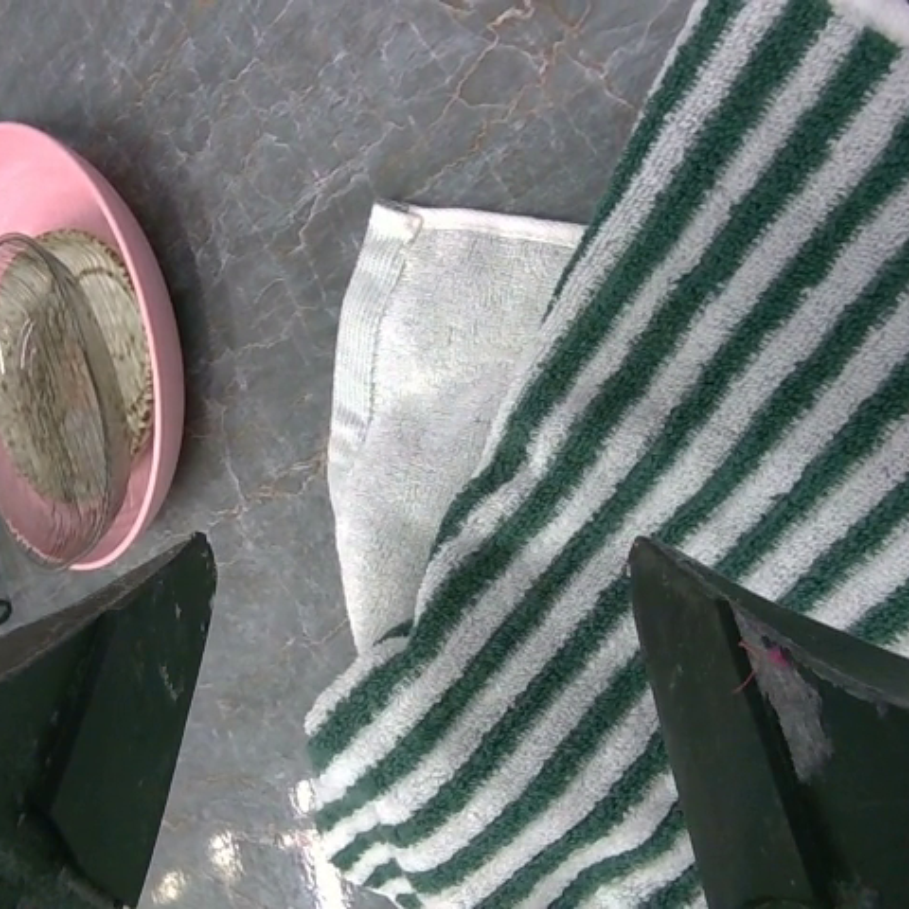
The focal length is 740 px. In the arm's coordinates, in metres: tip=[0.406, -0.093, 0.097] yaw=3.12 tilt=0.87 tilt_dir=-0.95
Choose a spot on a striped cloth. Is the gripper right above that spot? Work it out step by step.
Striped cloth: at (781, 379)
Spot straight below the gripper: (542, 499)
Offset right in the image ≈ 0.053 m
Offset up in the image ≈ 0.033 m
Image right, in the arm's axes = (cos(yaw), sin(yaw)) = (cos(3.12), sin(3.12)) = (-1.000, 0.022)
Image up, in the arm's axes = (-sin(yaw), cos(yaw)) = (-0.022, -1.000)
Move = offset right × image right + offset up × image up = 0.053 × (-1.000, 0.022) + 0.033 × (-0.022, -1.000) = (-0.054, -0.032) m
Goal = tip + move = (0.406, -0.093) + (-0.054, -0.032) = (0.352, -0.125) m
Length of the move = √((-0.054)² + (-0.032)²) = 0.063 m
Lined up (within 0.02 m)? 0.063 ≥ 0.02, so no
